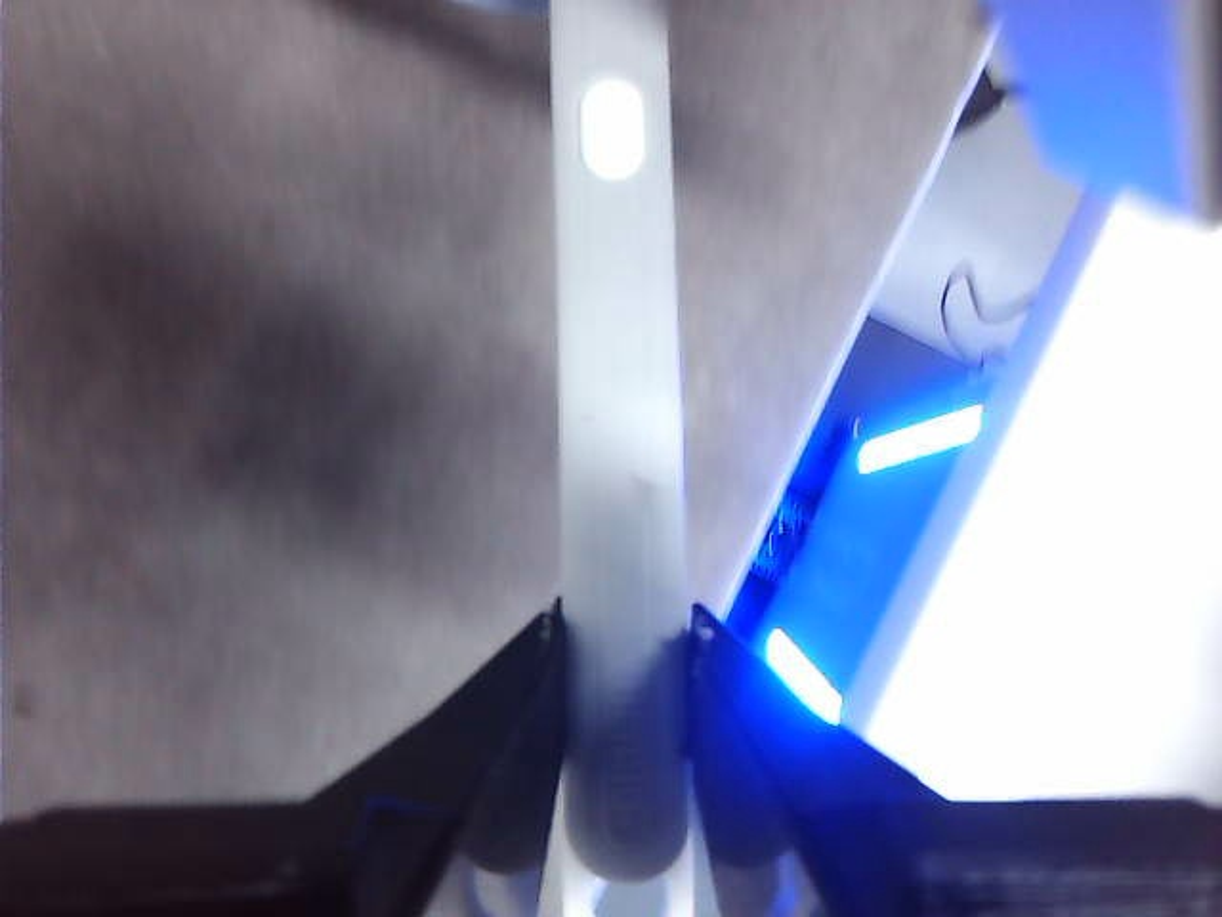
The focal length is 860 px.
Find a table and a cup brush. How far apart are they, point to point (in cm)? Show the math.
Table: pixel (249, 381), depth ≈ 22.8 cm
Cup brush: pixel (617, 381), depth ≈ 11.5 cm
Difference in the image plane ≈ 9.8 cm
Depth difference = 22.8 − 11.5 = 11.3 cm
Total distance = √(difference in the image plane² + depth difference²) = √(9.8² + 11.3²) = 15.0 cm
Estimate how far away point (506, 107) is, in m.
0.238
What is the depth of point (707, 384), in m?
0.238
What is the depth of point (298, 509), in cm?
22.7
